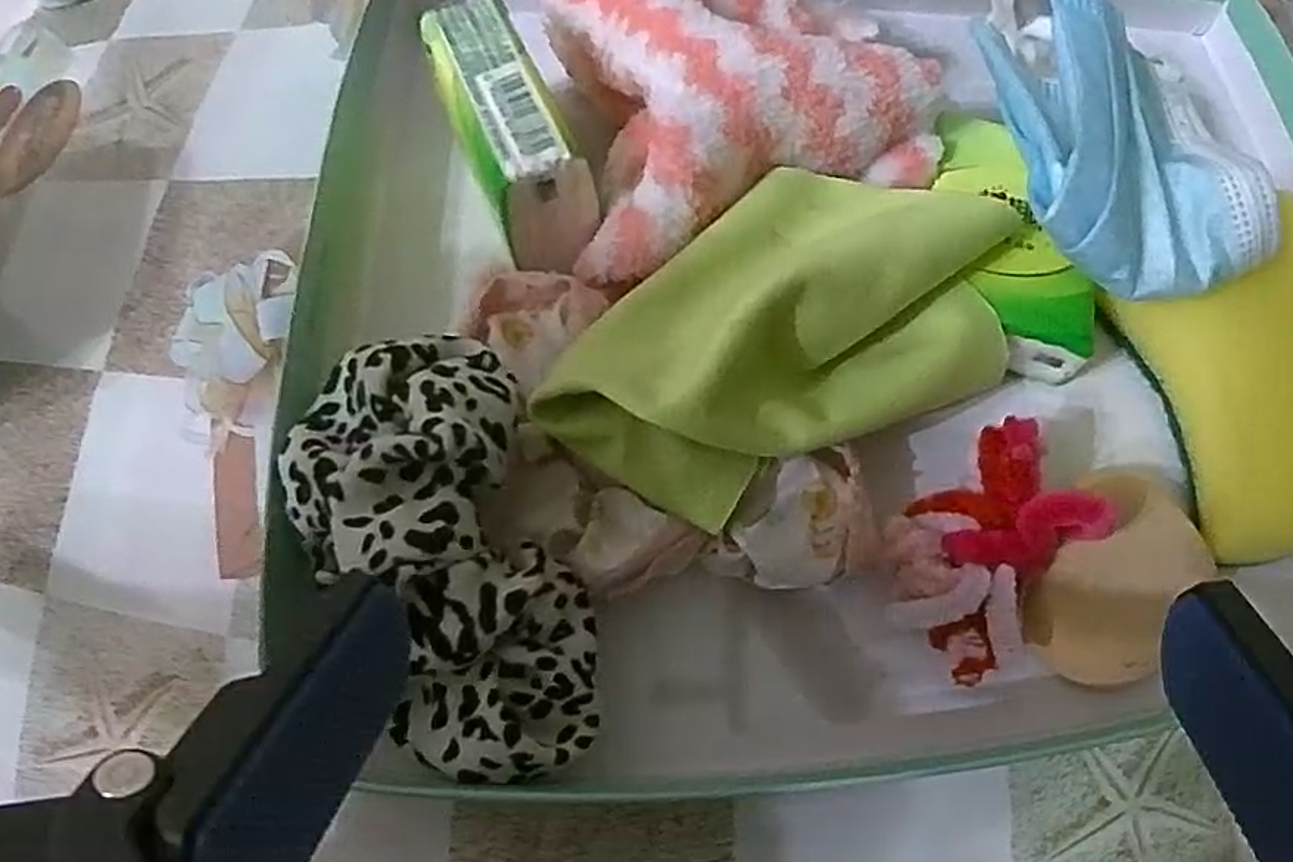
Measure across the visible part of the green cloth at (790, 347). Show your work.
True size ≈ 5.6 cm
Endpoints: (721, 215), (840, 441)
Apparent size = √((840 − 721)² + (441 − 215)²) = 255 px
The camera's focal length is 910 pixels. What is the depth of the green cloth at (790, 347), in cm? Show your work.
Depth = focal length × true size ÷ apparent size = 910 × 5.6 ÷ 255 = 20.0 cm
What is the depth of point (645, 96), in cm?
20.3
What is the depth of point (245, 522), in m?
0.191
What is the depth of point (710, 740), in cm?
17.9
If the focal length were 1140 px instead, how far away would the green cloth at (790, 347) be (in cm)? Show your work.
Depth = focal length × true size ÷ apparent size = 1140 × 5.6 ÷ 255 = 25.0 cm
